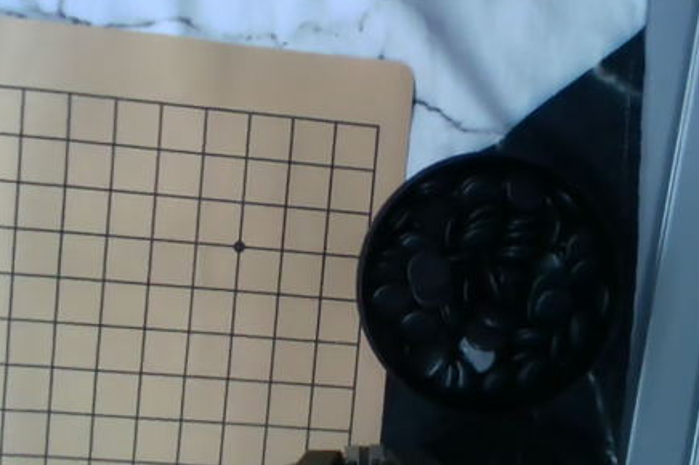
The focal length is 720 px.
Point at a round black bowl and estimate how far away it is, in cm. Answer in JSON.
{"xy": [489, 292], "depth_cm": 35.8}
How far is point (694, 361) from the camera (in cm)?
41.0
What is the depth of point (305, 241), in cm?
38.7
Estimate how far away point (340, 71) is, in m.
0.383
